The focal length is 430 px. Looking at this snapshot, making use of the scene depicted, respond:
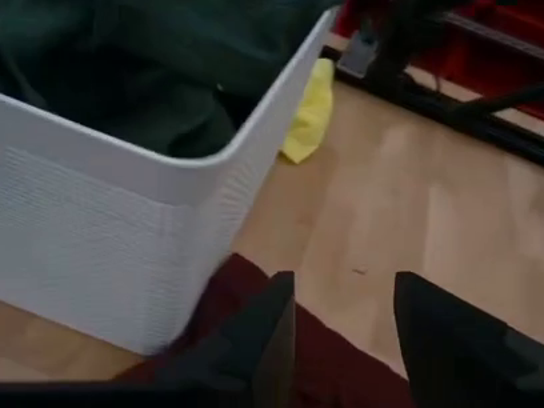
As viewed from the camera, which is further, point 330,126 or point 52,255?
point 330,126

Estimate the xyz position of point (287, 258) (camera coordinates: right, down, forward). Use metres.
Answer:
(0.017, 0.057, 0.456)

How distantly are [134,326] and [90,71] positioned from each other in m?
0.17

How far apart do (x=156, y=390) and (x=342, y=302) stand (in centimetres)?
41.3

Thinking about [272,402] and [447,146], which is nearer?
[272,402]

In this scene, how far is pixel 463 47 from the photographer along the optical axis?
6.501 feet

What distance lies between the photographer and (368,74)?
740 millimetres

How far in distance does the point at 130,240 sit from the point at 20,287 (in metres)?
0.14

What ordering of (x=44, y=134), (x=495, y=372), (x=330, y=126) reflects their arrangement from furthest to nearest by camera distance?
(x=330, y=126), (x=44, y=134), (x=495, y=372)

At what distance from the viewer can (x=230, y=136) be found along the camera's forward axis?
31.9cm

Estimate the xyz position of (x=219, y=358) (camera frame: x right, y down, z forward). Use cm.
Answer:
(-0.8, 2.3, 6.4)

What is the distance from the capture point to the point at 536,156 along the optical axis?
0.74 metres

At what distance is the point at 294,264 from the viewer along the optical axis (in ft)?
1.48

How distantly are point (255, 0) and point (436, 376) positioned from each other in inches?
13.24

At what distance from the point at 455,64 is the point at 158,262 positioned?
197.8cm

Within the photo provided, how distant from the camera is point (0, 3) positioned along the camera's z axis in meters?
0.28

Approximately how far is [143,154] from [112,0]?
151 millimetres

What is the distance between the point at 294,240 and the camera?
478 mm

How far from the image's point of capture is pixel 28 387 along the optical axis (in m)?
0.04

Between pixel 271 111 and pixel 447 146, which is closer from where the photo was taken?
pixel 271 111

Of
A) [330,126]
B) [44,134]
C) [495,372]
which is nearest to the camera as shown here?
[495,372]

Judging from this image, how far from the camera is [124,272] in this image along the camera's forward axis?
0.824 feet

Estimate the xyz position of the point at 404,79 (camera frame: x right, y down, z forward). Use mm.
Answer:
(232, -217, 740)
